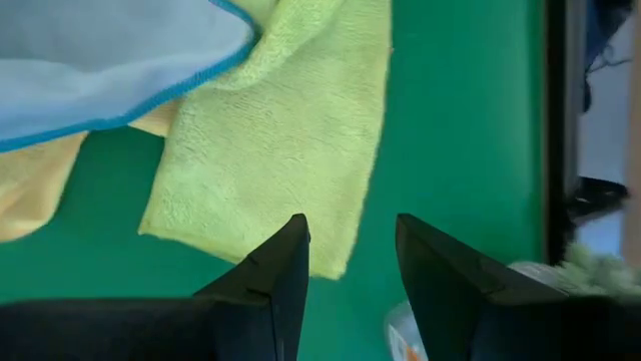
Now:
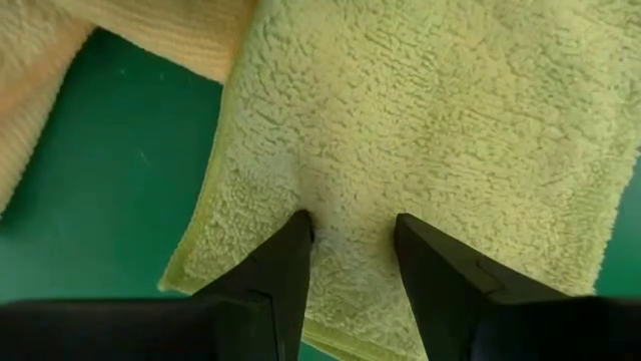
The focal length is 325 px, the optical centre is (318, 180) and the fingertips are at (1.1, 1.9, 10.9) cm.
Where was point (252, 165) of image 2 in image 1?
[180, 172]
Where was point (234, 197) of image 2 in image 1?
[171, 187]
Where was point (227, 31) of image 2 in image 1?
[166, 112]
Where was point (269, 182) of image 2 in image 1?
[189, 179]
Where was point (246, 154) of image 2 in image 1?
[177, 167]
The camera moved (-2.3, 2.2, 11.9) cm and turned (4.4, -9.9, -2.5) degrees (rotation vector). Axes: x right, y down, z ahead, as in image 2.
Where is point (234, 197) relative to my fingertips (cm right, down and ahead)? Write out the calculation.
In image 1: (171, 187)
Lens distortion: small
Without the rotation = (171, 187) rotated by (-4.4, 9.9, 2.5) degrees = (233, 206)
Shift in y = 206 - 197 = 9 px, too small to triangulate
Depth ~ 10.1 cm
Right of the camera = (x - centre x) * depth / focal length = (234 - 318) * 10.1 / 325 = -2.6 cm
Down from the camera = (y - centre y) * depth / focal length = (197 - 180) * 10.1 / 325 = 0.5 cm
Offset = (right, down, depth) - fingertips = (-2.6, 0.5, 10.1) - (1.1, 1.9, 10.9) = (-3.7, -1.4, -0.8) cm
Between the fingers? maybe
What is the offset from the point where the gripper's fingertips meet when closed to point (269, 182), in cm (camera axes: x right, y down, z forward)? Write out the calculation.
In image 1: (189, 179)
Lens distortion: too large to triangulate
Depth ~ 10.1 cm
Right of the camera = (x - centre x) * depth / focal length = (269 - 318) * 10.1 / 325 = -1.5 cm
Down from the camera = (y - centre y) * depth / focal length = (182 - 180) * 10.1 / 325 = 0.1 cm
Offset = (right, down, depth) - fingertips = (-1.5, 0.1, 10.1) - (1.1, 1.9, 10.9) = (-2.6, -1.8, -0.8) cm
Between the fingers? no
